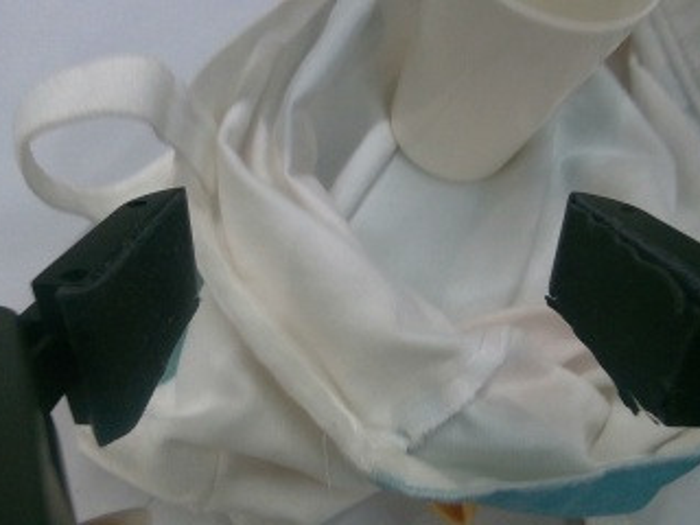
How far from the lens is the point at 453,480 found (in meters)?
0.129

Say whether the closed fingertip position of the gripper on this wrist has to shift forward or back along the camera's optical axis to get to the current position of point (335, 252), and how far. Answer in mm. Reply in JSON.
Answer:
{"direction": "forward", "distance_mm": 28}

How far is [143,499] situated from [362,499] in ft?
0.243

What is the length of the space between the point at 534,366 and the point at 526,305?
41 millimetres

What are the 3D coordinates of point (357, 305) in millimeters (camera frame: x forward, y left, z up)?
(131, -2, -12)

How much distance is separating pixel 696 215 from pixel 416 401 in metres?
0.186

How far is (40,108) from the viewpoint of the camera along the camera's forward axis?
13.5 centimetres

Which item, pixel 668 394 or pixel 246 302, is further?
pixel 246 302

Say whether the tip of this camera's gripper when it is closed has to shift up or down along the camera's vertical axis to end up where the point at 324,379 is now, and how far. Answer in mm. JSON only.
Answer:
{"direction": "down", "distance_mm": 36}

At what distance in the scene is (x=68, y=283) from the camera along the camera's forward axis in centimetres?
6.9

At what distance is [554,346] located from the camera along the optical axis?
6.82 inches

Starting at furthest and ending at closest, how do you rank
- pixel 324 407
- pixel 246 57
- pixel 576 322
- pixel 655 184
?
pixel 655 184, pixel 246 57, pixel 324 407, pixel 576 322

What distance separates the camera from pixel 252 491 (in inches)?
5.77

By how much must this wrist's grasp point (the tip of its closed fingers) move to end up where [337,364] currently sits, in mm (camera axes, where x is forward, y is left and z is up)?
(21, 7, -32)

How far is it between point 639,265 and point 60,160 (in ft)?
0.751

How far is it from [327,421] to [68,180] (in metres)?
0.166

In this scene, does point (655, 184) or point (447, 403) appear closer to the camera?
point (447, 403)

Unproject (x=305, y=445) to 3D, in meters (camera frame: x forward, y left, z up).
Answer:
(0.131, 0.012, -0.051)

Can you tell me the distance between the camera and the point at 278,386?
0.425ft

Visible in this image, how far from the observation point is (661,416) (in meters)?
0.077

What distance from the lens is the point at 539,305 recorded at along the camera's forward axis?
18.7cm

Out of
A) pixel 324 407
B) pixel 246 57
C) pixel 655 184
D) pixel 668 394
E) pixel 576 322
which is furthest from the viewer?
pixel 655 184

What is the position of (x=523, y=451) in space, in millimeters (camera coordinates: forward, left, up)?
(132, -48, -53)

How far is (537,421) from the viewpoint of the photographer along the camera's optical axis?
13.7 cm

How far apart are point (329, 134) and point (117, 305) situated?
0.147m

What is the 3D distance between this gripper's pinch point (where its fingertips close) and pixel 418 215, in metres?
0.113

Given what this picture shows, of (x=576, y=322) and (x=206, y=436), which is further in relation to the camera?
(x=206, y=436)
